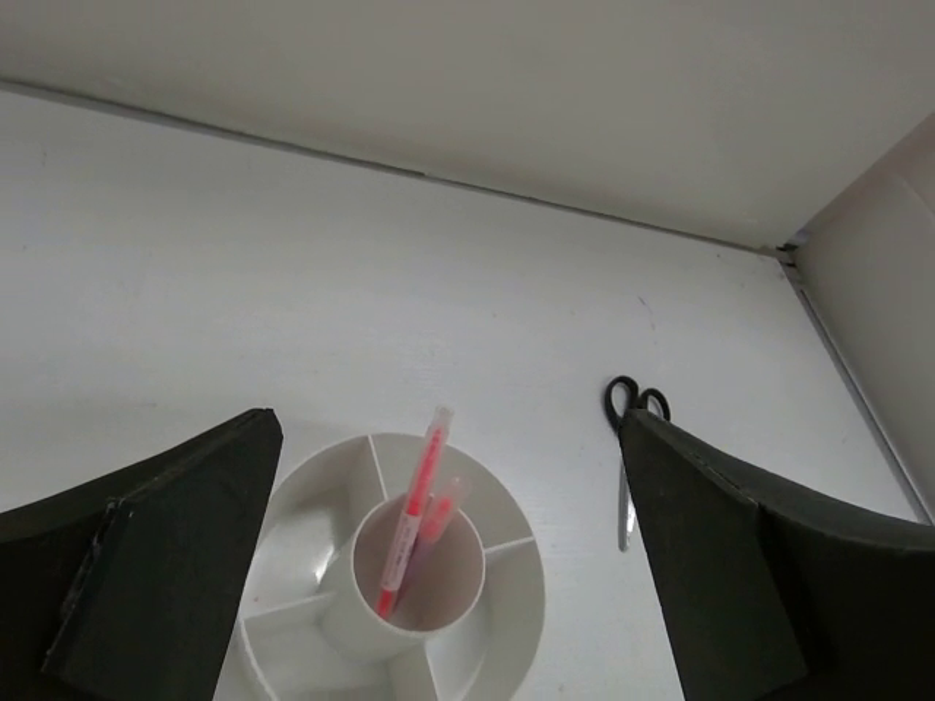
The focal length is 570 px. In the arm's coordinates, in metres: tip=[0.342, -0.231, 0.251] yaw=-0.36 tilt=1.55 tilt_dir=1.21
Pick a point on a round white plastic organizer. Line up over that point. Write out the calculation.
Round white plastic organizer: at (313, 646)
Where the gripper would land: (354, 562)
Offset right in the image ≈ -0.001 m
Offset up in the image ≈ -0.017 m
Image right, in the arm's axes = (cos(yaw), sin(yaw)) = (cos(-0.36), sin(-0.36)) = (0.936, -0.352)
Image up, in the arm's axes = (-sin(yaw), cos(yaw)) = (0.352, 0.936)
Move = offset right × image right + offset up × image up = -0.001 × (0.936, -0.352) + (-0.017) × (0.352, 0.936) = (-0.007, -0.016) m
New position = tip + move = (0.342, -0.231) + (-0.007, -0.016) = (0.335, -0.247) m
Distance to move = √((-0.007)² + (-0.016)²) = 0.017 m
Already lined up (within 0.02 m)? 0.017 < 0.02, so yes
